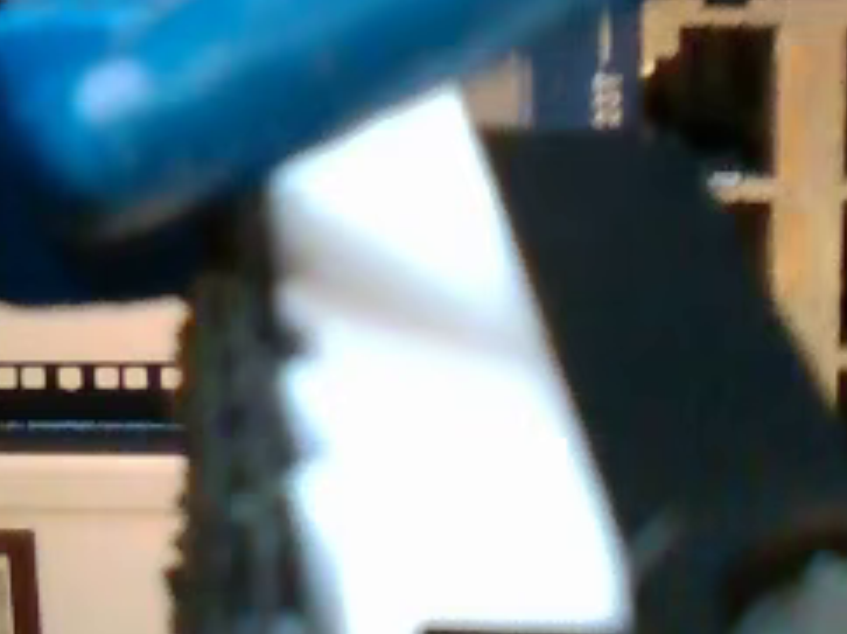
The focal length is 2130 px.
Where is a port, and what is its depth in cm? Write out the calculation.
Position in the image: (705, 96)
Edges: (642, 99), (771, 99)
Span in pixels = 771 - 642 = 129 px
Actual span ~ 1.0 cm
Depth = focal length * actual span / span in pixels = 2130 * 1.0 / 129 = 16.5 cm
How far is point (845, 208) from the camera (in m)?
0.173
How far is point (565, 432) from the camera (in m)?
0.073
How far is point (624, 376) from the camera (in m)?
0.076
